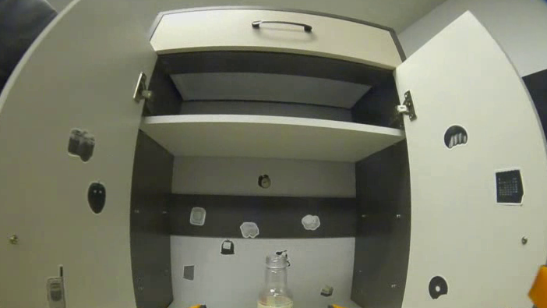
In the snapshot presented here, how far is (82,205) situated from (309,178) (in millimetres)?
528

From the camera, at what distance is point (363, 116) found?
0.612 m

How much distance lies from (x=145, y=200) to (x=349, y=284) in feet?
1.857

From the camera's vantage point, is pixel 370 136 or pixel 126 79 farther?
pixel 370 136

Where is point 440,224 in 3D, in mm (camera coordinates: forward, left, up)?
(289, -244, -102)

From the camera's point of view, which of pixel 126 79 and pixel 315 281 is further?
pixel 315 281

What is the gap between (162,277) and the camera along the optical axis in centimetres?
45.8

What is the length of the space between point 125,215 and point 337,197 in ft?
1.654

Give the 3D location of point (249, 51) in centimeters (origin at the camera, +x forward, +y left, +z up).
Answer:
(44.5, 4.3, 22.7)

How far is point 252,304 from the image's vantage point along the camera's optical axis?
1.743 ft

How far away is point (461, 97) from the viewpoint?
271 mm

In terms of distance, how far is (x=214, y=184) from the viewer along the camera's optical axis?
613mm

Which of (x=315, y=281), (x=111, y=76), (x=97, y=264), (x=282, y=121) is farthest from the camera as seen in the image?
(x=315, y=281)

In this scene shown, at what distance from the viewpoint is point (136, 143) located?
1.198 ft

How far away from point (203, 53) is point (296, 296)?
2.236 feet

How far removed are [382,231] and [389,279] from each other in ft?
0.383

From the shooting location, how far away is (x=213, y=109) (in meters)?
0.672

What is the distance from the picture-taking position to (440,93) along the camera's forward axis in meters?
0.318

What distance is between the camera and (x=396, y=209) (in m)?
0.434

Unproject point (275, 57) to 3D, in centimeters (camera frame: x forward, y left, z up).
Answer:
(46.3, -0.5, 22.0)

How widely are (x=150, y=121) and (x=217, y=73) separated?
21.2cm

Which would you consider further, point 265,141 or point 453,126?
point 265,141

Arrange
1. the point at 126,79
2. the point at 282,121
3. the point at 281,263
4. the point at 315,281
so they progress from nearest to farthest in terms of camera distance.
1. the point at 126,79
2. the point at 281,263
3. the point at 282,121
4. the point at 315,281
